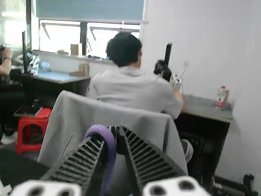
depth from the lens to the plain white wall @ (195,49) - 1.69 meters
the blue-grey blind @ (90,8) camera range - 2.01 meters
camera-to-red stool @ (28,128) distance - 1.54 meters
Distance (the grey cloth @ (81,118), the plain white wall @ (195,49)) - 1.37 meters
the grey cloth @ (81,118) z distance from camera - 0.71 meters
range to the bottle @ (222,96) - 1.52 meters
